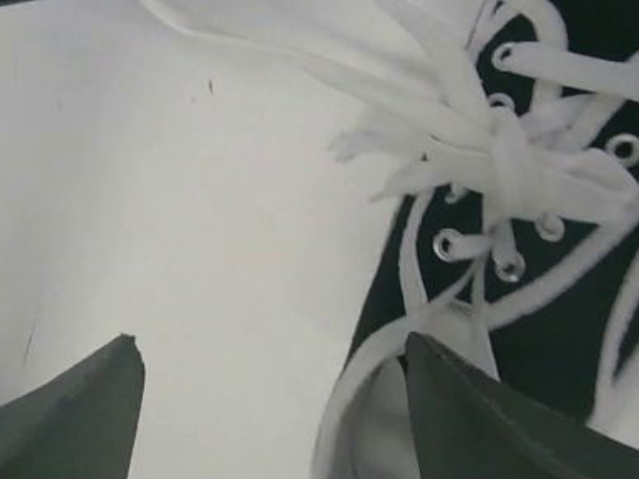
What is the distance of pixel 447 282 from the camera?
0.565 ft

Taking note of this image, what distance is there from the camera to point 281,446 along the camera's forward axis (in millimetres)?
291

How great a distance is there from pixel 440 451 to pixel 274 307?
0.16 m

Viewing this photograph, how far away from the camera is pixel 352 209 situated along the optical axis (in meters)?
0.27

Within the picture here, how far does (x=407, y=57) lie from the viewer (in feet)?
0.84

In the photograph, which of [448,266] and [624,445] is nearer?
[624,445]

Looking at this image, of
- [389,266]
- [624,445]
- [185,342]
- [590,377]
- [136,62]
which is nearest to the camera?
[624,445]

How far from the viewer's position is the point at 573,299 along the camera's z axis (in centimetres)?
16.4

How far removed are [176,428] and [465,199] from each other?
224 mm

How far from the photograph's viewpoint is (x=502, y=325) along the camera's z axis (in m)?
0.17

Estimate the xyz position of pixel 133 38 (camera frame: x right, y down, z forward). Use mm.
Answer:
(-101, -109, 351)

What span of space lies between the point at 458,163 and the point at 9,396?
12.0 centimetres

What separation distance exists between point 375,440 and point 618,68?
0.387 ft

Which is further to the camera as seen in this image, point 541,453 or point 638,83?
point 638,83

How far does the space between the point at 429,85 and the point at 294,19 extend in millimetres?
75

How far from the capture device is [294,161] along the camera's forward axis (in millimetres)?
287

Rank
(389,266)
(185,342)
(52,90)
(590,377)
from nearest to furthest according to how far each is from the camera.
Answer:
(590,377) → (389,266) → (185,342) → (52,90)

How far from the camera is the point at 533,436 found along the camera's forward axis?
106mm

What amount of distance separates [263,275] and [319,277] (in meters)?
0.03

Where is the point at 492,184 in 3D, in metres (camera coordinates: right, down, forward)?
(0.043, -0.013, 0.165)

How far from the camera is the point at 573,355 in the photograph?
164 millimetres

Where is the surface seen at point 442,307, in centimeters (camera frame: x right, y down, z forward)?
(3.2, 1.8, 17.3)

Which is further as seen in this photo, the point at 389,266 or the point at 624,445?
the point at 389,266
